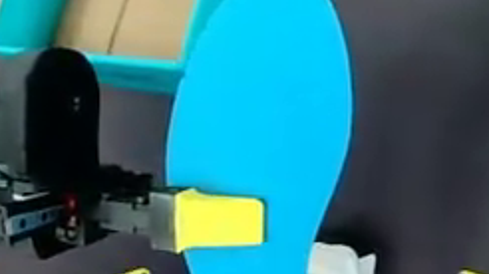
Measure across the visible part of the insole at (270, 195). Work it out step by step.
Real span ~ 7.9 cm
Edge pixels: (168, 182), (327, 203)
Span in the image = sqrt((327 - 168)**2 + (203 - 182)**2) = 160 px
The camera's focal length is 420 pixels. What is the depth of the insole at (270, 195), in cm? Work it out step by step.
Depth = focal length * real span / span in the image = 420 * 7.9 / 160 = 20.7 cm
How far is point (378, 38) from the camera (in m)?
0.528
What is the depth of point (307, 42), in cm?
20.1
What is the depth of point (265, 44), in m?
0.201
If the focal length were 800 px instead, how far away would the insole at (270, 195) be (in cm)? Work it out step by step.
Depth = focal length * real span / span in the image = 800 * 7.9 / 160 = 39.5 cm
